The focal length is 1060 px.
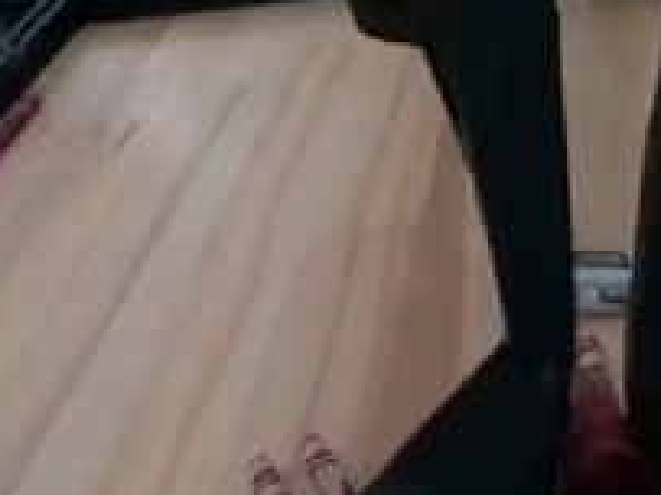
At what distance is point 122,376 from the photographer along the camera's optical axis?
404mm

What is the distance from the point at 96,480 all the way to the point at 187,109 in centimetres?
23.8

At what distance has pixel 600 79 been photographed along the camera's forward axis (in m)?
0.48

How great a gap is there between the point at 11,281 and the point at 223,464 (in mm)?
161

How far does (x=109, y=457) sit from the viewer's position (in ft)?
1.22

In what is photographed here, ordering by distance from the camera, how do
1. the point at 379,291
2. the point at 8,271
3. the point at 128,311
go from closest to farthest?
the point at 379,291
the point at 128,311
the point at 8,271

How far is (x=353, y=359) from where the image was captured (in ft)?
1.24

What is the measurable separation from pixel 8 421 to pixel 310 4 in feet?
1.03

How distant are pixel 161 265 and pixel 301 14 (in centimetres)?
21.9

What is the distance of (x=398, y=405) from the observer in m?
0.35

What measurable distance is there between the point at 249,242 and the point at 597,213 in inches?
5.66

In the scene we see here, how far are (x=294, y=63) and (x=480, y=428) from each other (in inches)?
19.63

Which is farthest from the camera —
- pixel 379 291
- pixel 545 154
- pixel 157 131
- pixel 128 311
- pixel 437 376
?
pixel 157 131

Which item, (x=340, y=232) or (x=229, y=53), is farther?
(x=229, y=53)

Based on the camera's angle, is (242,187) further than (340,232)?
Yes

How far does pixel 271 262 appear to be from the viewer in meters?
0.43

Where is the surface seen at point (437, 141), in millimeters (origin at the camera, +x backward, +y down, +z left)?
(-473, -48, -49)

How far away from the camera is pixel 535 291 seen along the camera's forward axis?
0.12 m

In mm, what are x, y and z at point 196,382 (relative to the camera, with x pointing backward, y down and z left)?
(-389, 47, 45)

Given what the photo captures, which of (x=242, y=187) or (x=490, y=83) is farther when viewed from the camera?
(x=242, y=187)

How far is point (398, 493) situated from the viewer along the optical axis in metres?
0.07

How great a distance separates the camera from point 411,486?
0.231 ft

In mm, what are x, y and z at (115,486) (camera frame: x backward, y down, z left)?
(-360, 76, 67)
